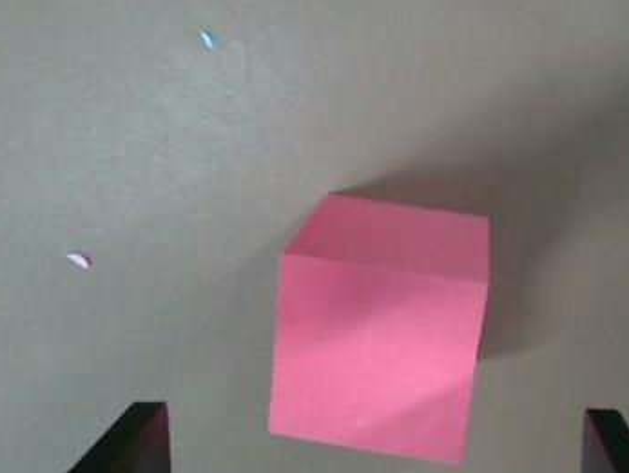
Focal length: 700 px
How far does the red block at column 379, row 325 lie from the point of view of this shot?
approx. 201 millimetres

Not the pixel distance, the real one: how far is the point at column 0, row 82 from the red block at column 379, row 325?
approx. 166 millimetres

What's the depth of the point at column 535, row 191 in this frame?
approx. 240 millimetres

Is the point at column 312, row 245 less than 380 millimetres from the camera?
yep

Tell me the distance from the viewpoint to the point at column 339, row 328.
approx. 204 millimetres

